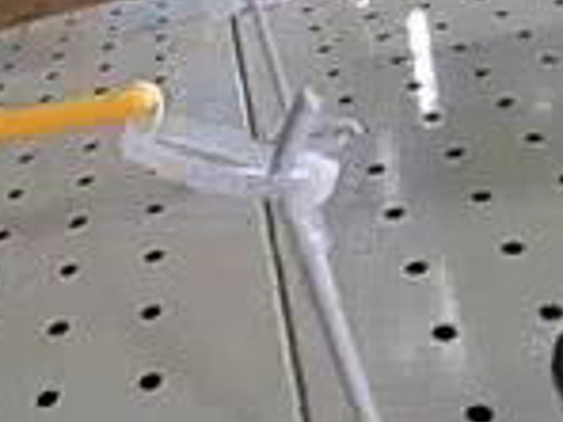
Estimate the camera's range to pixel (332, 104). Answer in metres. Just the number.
0.348
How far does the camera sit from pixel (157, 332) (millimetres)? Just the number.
246
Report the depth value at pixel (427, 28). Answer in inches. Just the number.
15.6
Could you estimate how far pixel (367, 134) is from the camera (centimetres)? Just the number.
32.4
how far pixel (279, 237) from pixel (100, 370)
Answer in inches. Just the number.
2.9
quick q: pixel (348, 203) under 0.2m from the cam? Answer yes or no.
no
